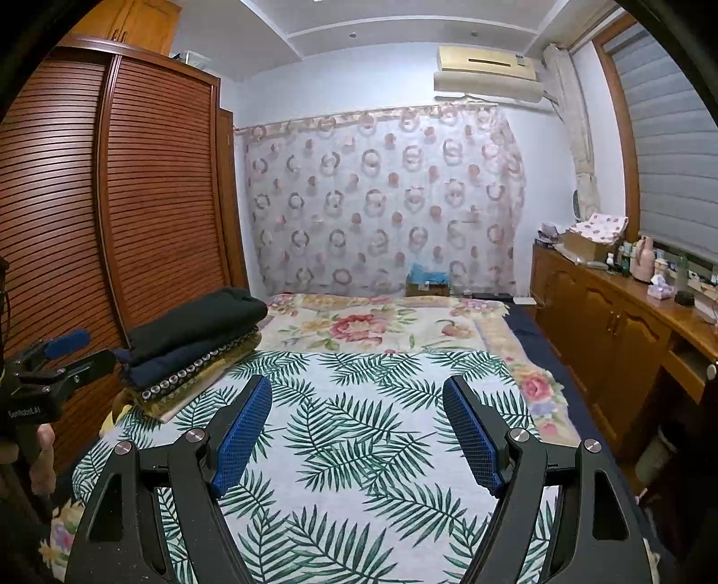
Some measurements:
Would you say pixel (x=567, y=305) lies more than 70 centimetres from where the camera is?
yes

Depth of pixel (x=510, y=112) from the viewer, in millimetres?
1494 millimetres

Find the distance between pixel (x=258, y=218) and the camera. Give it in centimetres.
220.0 centimetres

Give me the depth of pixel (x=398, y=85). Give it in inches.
63.4 inches

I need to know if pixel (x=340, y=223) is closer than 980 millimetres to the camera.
no

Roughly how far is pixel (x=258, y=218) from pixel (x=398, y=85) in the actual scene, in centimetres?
156.3 centimetres

